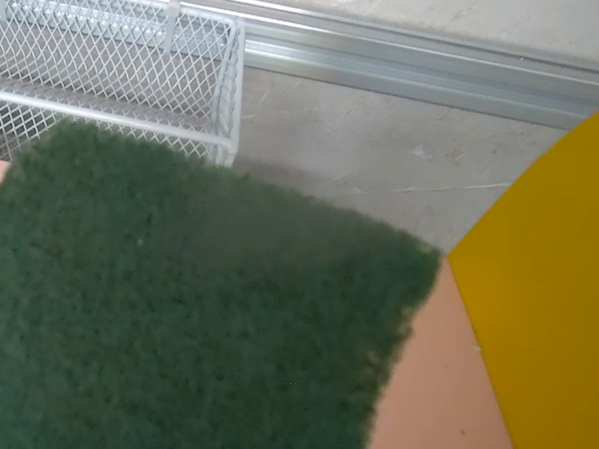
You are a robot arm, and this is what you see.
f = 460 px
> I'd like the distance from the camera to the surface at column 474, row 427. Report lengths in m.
0.171 m.
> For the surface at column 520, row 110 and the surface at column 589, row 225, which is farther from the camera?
The surface at column 520, row 110.
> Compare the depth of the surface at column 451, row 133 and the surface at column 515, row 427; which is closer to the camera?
The surface at column 515, row 427.
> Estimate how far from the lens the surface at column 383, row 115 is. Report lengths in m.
0.370 m.
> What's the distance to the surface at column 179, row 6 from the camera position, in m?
0.261 m.
